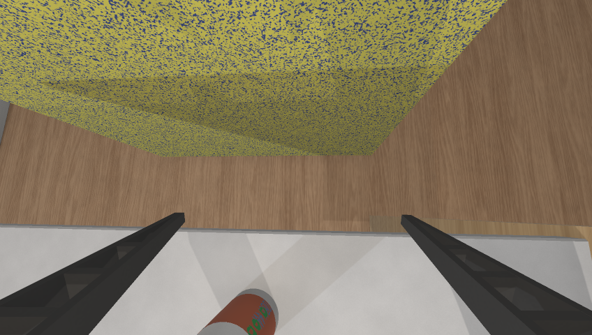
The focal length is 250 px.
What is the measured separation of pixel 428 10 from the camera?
33.4cm

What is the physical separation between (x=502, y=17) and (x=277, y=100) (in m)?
1.352

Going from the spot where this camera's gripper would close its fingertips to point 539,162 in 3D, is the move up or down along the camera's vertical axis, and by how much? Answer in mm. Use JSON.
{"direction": "up", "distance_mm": 42}

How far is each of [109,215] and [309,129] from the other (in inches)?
44.06

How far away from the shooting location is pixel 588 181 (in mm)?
1050

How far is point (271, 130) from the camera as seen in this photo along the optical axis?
0.836 meters

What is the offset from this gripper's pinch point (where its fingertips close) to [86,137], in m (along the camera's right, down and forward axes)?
(-1.115, -0.184, 1.218)

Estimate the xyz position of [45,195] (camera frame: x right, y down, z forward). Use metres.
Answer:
(-1.302, 0.143, 1.289)

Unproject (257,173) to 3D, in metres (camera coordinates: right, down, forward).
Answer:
(-0.184, 0.029, 1.198)

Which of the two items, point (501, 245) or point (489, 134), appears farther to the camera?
point (489, 134)

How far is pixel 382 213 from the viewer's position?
1.109 metres

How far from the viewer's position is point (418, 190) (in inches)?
43.72

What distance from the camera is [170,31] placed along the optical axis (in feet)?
1.243

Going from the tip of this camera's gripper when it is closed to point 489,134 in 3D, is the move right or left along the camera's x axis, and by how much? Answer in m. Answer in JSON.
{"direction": "right", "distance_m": 0.875}

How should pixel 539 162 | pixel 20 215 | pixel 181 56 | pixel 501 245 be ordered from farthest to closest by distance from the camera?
1. pixel 20 215
2. pixel 539 162
3. pixel 181 56
4. pixel 501 245

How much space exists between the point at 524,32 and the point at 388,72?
1252mm

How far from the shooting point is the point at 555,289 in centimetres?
19.8

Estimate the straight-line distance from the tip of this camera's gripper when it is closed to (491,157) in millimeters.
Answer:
1327

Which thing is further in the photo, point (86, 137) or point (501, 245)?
point (86, 137)

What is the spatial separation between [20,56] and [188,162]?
0.816 metres

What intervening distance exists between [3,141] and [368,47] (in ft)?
6.524

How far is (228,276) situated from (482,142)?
129.1cm

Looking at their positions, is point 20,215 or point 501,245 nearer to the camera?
point 501,245

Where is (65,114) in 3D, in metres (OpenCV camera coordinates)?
(-0.664, -0.154, 0.717)

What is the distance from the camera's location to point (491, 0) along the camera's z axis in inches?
12.44

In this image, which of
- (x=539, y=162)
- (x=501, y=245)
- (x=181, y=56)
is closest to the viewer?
(x=501, y=245)

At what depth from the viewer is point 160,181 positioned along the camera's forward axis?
1240 mm
